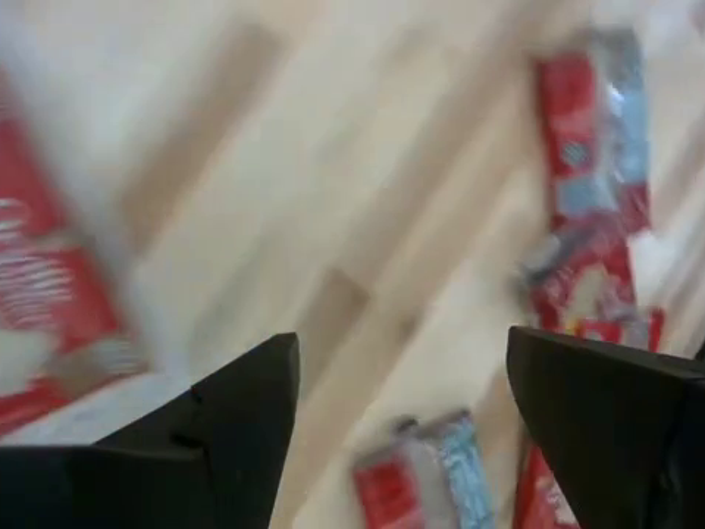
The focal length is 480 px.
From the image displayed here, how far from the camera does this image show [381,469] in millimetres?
347

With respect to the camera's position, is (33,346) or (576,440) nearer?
(576,440)

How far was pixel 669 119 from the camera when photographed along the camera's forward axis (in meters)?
0.459

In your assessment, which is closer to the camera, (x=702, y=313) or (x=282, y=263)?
(x=282, y=263)

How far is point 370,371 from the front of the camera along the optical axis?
0.342m

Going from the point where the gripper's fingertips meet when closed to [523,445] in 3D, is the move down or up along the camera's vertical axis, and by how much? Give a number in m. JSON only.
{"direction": "down", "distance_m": 0.137}

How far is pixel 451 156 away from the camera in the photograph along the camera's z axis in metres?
0.365

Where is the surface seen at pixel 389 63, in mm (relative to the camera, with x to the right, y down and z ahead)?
(27, -143, 340)

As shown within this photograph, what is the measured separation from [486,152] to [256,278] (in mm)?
209

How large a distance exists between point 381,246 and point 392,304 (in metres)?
0.044

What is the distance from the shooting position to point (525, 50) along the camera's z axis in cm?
38.7

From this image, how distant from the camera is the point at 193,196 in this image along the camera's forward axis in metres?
0.287

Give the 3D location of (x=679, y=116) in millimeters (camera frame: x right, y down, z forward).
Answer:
(325, -147, 466)

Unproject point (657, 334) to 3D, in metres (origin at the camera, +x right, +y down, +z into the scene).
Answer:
(0.289, 0.066, 0.443)

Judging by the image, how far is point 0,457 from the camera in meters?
0.040

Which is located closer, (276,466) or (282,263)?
(276,466)

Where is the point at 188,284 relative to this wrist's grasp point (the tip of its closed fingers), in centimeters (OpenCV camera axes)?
(-11.0, -0.8, 17.8)

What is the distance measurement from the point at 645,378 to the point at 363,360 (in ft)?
0.901

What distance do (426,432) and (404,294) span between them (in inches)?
4.32

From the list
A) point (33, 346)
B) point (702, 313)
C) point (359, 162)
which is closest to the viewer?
point (33, 346)

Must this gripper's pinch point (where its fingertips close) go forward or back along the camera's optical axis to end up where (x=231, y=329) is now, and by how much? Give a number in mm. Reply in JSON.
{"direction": "forward", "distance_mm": 190}

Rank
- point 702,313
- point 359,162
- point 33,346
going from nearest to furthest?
point 33,346 < point 359,162 < point 702,313

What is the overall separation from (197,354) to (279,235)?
90 millimetres

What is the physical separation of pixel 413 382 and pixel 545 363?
0.916 feet

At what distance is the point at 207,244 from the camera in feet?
0.956

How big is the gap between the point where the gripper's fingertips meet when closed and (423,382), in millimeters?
265

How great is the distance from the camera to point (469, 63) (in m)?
0.369
